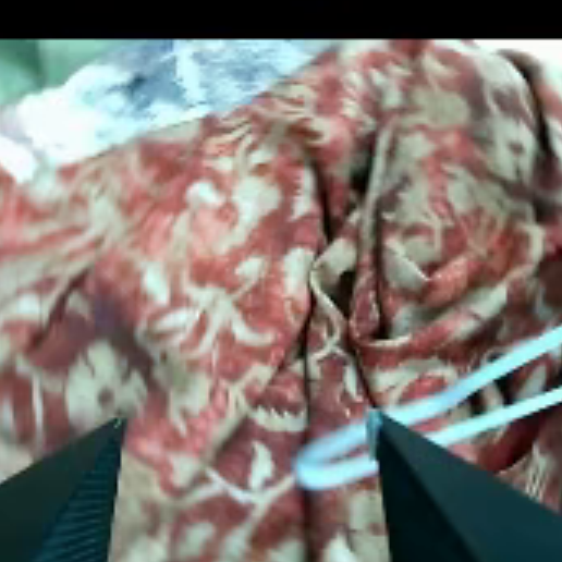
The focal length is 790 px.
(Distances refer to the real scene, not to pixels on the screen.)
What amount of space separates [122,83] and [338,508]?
29.0cm

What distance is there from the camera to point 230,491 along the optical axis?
386 mm

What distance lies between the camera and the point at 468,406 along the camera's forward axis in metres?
0.46

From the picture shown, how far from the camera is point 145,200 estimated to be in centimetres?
43.9

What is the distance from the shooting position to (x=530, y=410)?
466 mm

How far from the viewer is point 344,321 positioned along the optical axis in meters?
0.45

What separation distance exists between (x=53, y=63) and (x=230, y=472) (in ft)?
0.89

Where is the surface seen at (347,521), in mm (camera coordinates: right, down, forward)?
(35, 124, 402)

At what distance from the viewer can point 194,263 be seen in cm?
42.6

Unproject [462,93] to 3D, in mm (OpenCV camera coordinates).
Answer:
(114, -118, 511)

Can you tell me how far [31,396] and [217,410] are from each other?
0.10m

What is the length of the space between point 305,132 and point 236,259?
0.09 meters

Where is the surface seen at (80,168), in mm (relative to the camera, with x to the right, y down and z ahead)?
(-116, -65, 451)

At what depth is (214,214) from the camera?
44.2cm

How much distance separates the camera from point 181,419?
38.4 centimetres

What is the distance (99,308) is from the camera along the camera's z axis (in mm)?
403

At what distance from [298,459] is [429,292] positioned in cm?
11.8

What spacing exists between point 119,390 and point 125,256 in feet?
0.24
